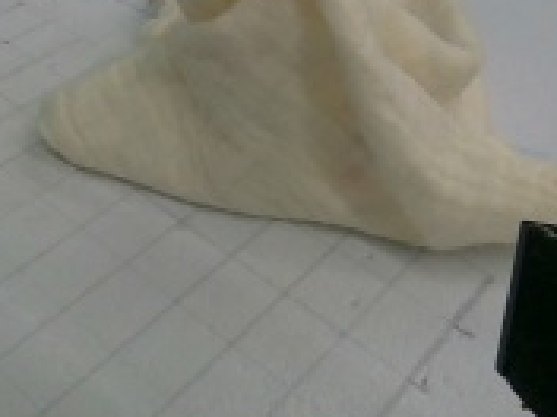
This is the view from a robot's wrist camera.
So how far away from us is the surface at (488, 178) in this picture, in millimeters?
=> That's 200 mm.
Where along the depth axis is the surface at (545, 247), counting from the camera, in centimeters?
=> Somewhere near 9.6 cm.
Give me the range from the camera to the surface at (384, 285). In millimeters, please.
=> 201 mm from the camera.
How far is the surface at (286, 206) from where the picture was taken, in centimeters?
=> Depth: 21.2 cm.
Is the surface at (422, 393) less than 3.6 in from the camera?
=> No
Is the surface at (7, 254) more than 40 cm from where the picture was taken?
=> No
